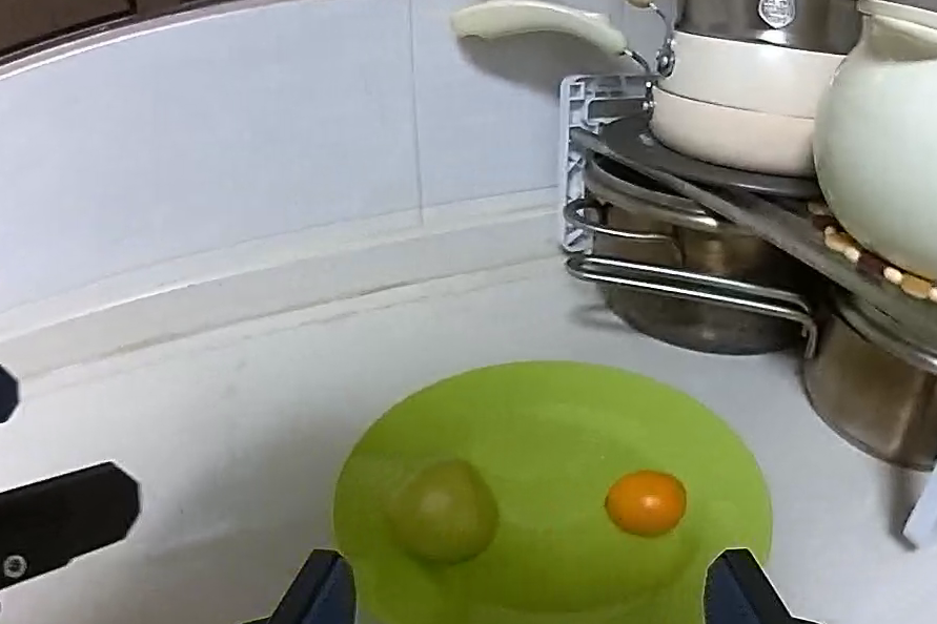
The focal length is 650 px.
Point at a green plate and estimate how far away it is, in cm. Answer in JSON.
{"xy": [564, 602], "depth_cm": 28.1}
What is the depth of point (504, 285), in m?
0.54
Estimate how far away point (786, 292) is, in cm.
39.9
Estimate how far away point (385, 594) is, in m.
0.27
